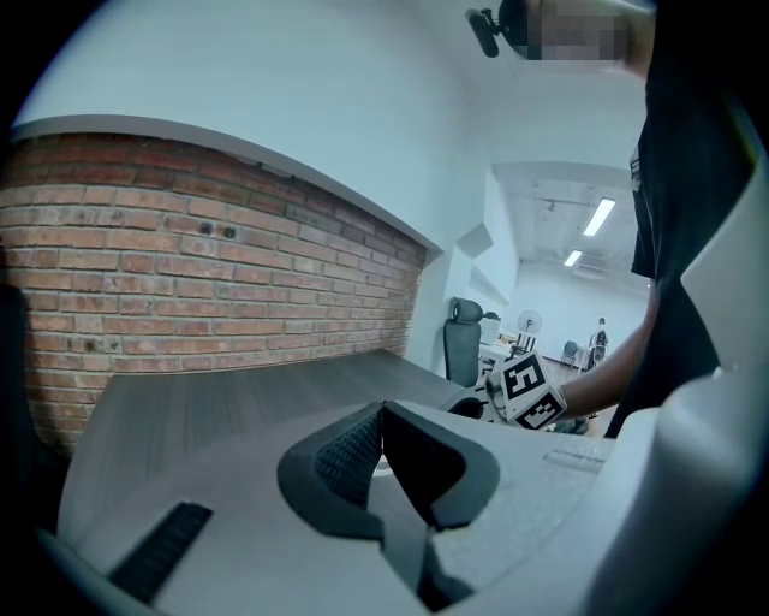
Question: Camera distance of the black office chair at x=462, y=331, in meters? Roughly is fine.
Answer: 1.08 m

